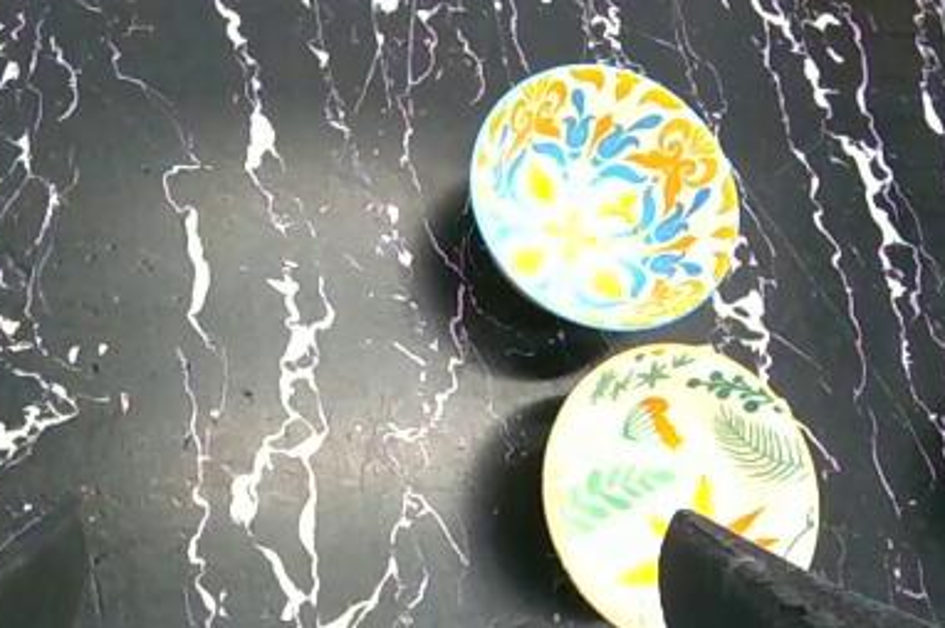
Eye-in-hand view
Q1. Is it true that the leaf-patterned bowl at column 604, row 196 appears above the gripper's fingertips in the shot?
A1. yes

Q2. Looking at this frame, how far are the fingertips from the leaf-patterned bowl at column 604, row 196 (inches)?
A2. approximately 13.6 inches

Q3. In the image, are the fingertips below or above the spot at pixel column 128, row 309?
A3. below

